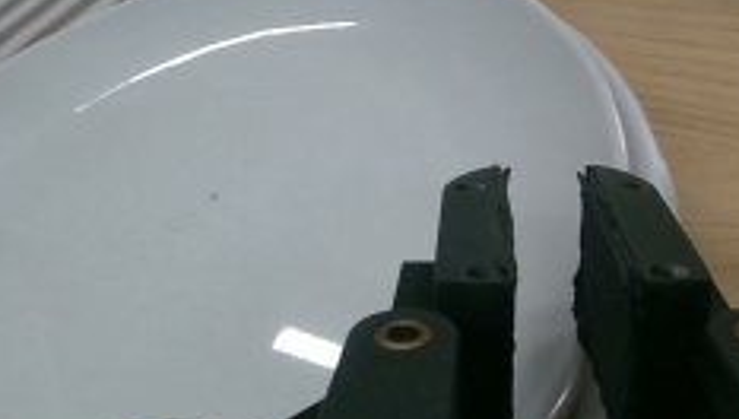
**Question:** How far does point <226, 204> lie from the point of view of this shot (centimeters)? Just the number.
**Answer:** 19.4

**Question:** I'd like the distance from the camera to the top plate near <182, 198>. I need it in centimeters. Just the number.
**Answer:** 20.1

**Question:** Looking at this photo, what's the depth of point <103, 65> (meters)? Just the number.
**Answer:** 0.234

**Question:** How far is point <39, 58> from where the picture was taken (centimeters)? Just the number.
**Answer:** 23.1

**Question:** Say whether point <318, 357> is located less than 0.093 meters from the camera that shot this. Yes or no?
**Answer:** no

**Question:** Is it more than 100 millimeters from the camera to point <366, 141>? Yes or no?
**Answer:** yes

